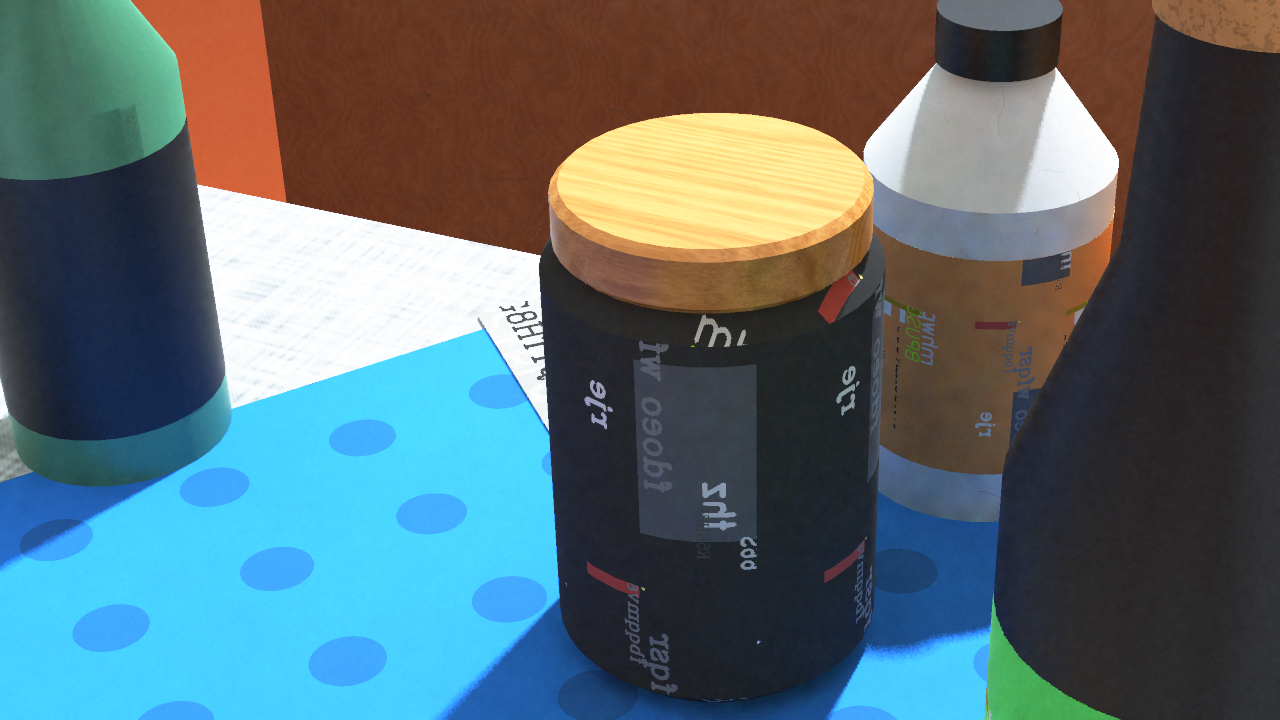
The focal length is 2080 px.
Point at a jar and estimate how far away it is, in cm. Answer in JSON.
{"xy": [714, 401], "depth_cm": 43.3}
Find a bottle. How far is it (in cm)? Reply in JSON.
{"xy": [982, 248], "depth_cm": 49.9}
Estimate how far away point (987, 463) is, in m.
0.530
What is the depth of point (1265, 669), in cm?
29.2
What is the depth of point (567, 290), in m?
0.443
